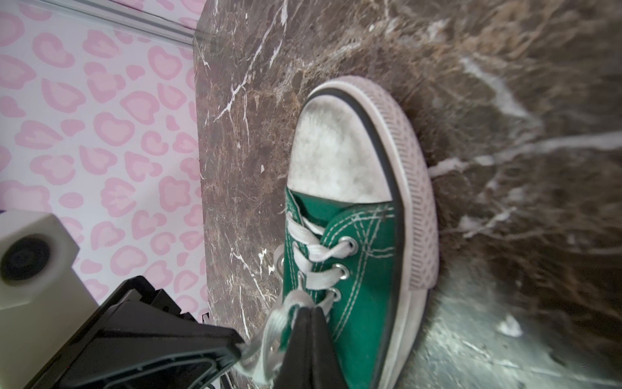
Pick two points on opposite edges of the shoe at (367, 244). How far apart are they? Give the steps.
Actual size ≈ 8.0 cm
Endpoints: (286, 224), (438, 262)
Size in pixels = √((438 − 286)² + (262 − 224)²) = 157 px
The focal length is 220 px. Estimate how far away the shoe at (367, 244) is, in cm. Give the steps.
Depth = focal length × actual size / size in pixels = 220 × 8.0 / 157 = 11.2 cm
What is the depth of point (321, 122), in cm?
10.4
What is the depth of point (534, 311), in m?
0.080
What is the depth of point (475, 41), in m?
0.088
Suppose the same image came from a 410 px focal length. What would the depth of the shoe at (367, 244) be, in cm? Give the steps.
Depth = focal length × actual size / size in pixels = 410 × 8.0 / 157 = 20.9 cm
